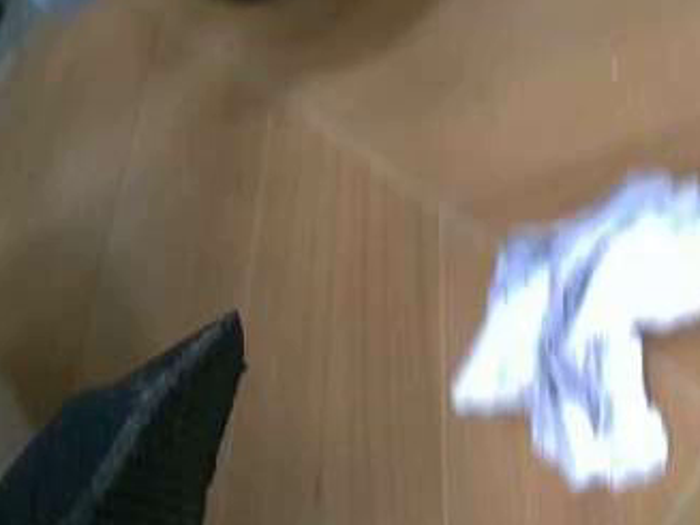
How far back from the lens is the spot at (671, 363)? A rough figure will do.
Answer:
33 cm
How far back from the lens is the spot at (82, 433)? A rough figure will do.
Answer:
9 cm
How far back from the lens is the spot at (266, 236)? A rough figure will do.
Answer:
52 cm
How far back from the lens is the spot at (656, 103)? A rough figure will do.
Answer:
40 cm
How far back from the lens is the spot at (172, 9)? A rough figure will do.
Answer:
72 cm
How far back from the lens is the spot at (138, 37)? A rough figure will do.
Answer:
73 cm
